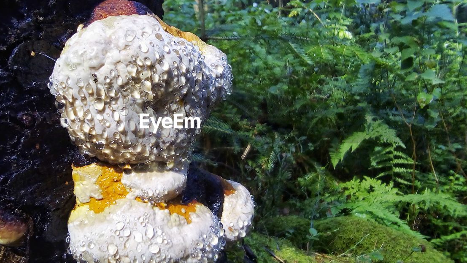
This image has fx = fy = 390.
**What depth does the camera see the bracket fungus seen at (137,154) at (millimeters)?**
228 mm or so.

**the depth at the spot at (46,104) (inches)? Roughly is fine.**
The spot at (46,104) sits about 9 in away.

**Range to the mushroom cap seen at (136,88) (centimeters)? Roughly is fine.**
Roughly 21 cm.

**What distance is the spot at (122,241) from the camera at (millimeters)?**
216 mm.

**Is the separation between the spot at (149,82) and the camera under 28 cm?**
Yes

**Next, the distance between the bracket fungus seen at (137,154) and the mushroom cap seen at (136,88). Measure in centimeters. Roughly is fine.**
It's about 4 cm.

